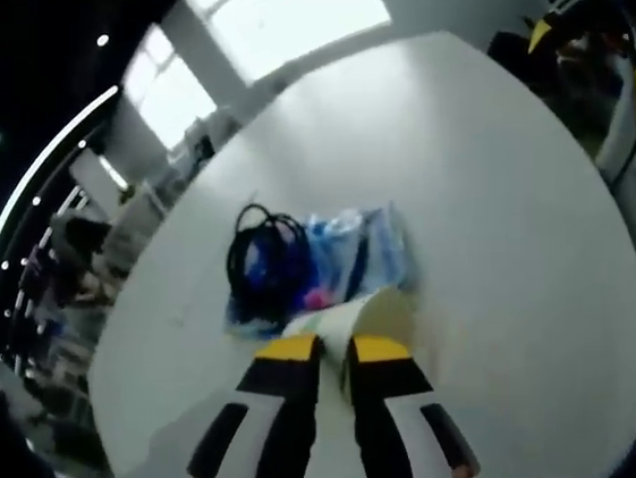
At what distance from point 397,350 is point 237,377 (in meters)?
0.200

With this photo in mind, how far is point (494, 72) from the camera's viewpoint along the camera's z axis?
341 millimetres

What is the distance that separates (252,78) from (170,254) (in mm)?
2531

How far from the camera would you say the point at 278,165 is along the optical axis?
506mm

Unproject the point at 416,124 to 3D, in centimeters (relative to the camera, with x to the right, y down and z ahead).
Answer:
(16.1, -18.9, 34.2)

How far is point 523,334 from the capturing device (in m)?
0.113

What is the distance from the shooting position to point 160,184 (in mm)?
2237

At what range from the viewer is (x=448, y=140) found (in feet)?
0.913

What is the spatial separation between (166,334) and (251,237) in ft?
0.848

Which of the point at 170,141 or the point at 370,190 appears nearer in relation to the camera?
the point at 370,190

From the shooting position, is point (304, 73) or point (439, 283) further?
point (304, 73)

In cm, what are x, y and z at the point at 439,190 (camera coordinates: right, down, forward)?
(13.2, -5.3, 23.6)

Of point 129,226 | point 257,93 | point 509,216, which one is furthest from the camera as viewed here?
point 257,93

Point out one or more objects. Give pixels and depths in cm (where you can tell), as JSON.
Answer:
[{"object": "pale paper cup", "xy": [367, 315], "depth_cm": 10.7}, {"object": "bench", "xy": [490, 194], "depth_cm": 19.5}, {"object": "clear plastic bag", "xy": [361, 257]}]

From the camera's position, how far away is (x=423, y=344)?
154 mm

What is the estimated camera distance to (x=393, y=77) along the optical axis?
0.568 m

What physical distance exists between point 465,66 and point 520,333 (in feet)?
2.156

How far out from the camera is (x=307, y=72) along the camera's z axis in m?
2.010
